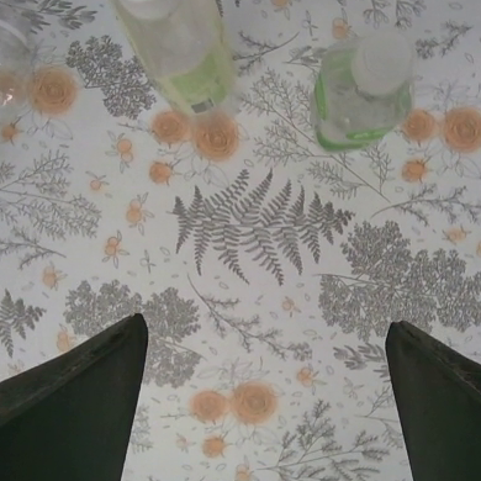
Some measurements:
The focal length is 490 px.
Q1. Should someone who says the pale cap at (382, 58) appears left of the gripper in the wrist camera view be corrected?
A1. yes

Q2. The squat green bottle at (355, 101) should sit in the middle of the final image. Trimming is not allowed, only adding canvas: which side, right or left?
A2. right

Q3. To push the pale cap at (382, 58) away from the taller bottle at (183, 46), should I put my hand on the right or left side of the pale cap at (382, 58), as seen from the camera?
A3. left

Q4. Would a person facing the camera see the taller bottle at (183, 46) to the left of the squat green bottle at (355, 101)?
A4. no

